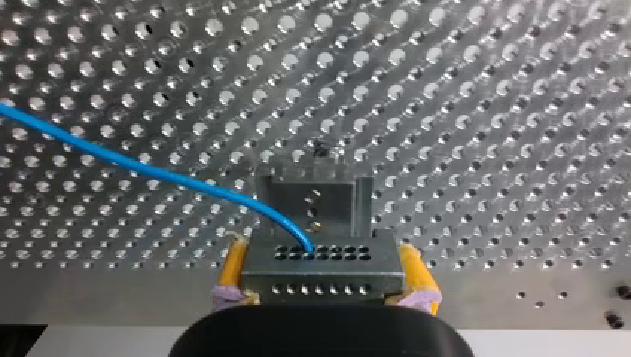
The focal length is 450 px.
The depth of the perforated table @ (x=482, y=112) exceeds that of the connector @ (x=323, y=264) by 15cm.
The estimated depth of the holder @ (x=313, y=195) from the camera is 16cm.
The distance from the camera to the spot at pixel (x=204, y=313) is 37cm.
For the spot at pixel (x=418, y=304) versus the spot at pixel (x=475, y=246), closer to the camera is the spot at pixel (x=418, y=304).
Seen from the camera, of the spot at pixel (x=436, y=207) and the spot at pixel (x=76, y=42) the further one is the spot at pixel (x=436, y=207).
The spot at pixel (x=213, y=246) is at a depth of 33cm.
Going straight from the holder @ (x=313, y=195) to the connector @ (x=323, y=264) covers 5cm.
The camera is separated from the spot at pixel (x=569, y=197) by 29cm.
